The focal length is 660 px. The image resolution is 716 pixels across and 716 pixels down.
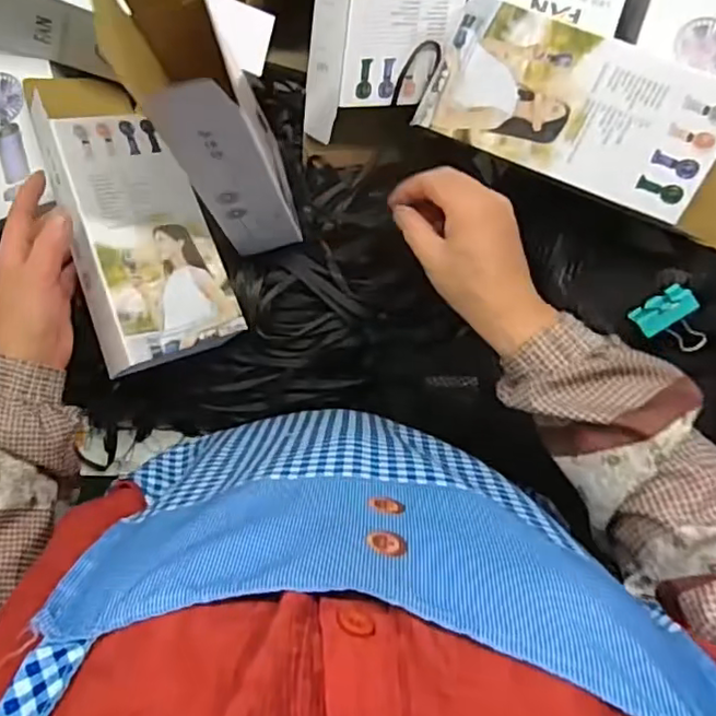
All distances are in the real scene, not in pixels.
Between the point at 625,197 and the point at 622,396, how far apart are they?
6.06 inches

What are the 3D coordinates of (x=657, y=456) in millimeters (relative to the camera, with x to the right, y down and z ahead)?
(149, 44, 398)

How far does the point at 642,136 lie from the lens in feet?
1.540

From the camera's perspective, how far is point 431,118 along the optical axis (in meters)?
0.467

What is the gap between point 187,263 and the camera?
0.472 meters

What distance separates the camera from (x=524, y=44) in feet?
1.465

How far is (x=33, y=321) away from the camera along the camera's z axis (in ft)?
1.313

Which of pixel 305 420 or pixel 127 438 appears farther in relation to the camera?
pixel 127 438

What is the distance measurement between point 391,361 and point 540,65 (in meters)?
0.245

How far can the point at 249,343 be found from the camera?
20.53 inches

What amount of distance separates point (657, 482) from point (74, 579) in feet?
0.978

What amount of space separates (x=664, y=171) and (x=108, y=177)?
15.22 inches

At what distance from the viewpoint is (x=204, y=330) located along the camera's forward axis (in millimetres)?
469

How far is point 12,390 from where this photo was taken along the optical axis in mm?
390

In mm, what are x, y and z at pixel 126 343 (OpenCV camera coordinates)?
(-163, -13, 435)

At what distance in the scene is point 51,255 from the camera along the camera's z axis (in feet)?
1.330

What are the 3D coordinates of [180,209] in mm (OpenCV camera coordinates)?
(-139, -117, 476)

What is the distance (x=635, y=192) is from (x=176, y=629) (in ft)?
1.334

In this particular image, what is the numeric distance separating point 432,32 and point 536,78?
0.089m
